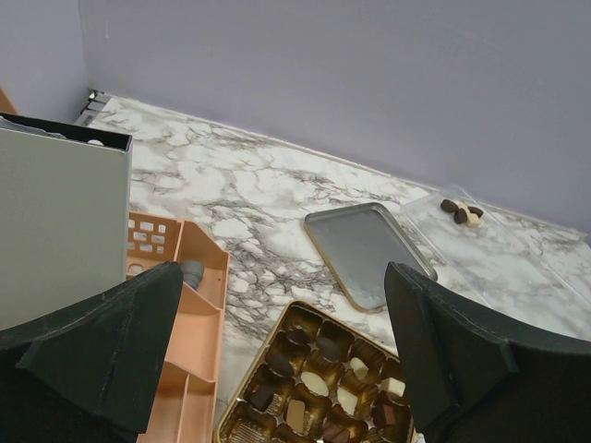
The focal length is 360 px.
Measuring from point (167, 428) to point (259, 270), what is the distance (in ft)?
0.743

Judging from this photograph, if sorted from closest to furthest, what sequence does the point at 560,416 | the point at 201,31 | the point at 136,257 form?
1. the point at 560,416
2. the point at 136,257
3. the point at 201,31

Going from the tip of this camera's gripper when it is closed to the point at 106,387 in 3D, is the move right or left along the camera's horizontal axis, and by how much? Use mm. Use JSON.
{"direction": "left", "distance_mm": 41}

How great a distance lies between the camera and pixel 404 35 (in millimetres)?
595

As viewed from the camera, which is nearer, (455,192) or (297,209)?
(297,209)

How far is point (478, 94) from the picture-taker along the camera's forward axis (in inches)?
26.12

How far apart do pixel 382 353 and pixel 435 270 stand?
10.20 inches

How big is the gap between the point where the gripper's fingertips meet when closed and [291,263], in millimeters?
392

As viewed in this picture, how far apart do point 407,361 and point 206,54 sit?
0.644 meters

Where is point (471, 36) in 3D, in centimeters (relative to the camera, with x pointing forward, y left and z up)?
(59.2, -28.6, 31.4)

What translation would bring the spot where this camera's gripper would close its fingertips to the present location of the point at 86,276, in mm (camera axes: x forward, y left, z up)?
(40, 105, -8)

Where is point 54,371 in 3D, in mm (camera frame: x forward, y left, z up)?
(71, 48, -29)

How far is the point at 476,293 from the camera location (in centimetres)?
62.5

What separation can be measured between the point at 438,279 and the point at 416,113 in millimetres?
318

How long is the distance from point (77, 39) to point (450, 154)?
0.725 m

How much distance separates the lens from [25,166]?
156 mm

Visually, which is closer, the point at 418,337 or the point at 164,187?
the point at 418,337

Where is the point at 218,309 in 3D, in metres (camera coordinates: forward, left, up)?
(0.407, 0.090, -0.094)

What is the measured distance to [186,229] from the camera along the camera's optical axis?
425mm

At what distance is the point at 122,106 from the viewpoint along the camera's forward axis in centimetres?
65.0

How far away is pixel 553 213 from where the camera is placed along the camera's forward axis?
872 millimetres

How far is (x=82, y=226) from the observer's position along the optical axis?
0.174 metres

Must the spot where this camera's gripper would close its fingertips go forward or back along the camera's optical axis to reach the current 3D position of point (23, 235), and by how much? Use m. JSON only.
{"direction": "forward", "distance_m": 0.023}

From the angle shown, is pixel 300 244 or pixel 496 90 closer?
pixel 300 244

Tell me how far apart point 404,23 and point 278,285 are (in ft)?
1.524

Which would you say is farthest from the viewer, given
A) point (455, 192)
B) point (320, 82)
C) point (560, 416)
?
point (455, 192)

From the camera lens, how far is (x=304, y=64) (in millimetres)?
635
